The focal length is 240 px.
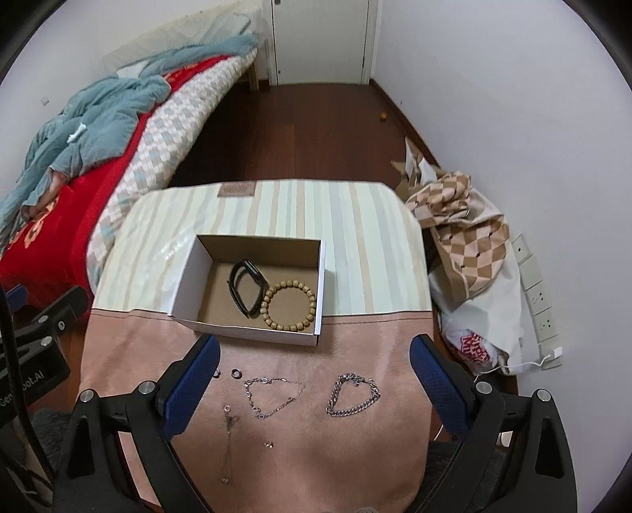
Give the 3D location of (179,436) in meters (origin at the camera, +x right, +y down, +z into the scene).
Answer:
(-0.186, 0.233, 0.238)

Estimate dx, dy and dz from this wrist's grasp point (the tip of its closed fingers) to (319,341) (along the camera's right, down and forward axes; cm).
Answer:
(0.7, 6.1, 18.4)

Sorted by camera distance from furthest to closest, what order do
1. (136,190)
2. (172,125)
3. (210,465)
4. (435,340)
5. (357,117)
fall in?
(357,117), (435,340), (172,125), (136,190), (210,465)

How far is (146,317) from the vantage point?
31.9cm

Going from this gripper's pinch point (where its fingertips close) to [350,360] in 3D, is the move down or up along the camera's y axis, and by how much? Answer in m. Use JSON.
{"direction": "down", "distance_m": 0.085}

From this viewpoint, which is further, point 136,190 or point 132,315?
point 136,190

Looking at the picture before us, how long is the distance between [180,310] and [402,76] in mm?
1837

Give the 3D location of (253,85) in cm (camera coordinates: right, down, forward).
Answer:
(-54.2, -165.9, 169.6)

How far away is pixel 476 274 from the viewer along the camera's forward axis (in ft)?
1.95

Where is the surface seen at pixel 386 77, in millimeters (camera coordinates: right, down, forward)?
(595, -1553, 1459)

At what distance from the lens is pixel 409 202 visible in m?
0.75

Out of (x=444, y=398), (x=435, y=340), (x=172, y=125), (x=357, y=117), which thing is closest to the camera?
(x=444, y=398)

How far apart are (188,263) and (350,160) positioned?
3.695ft

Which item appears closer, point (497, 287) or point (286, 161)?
point (497, 287)

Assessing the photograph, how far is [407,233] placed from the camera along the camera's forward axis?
38.7cm

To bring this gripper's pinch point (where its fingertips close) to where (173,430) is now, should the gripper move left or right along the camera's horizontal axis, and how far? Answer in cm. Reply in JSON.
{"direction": "left", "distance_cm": 4.8}

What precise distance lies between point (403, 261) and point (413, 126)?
53.76 inches

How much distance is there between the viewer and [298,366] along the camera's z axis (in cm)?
29.7

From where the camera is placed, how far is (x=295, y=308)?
1.091ft

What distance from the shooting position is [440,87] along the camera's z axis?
0.85m

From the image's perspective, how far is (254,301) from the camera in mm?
337

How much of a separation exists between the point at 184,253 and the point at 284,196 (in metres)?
0.21

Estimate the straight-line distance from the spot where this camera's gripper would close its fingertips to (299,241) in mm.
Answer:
194

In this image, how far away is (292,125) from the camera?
4.513 feet

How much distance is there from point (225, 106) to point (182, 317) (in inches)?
78.59

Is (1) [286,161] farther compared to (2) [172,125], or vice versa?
(1) [286,161]

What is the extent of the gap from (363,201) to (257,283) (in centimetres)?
23.3
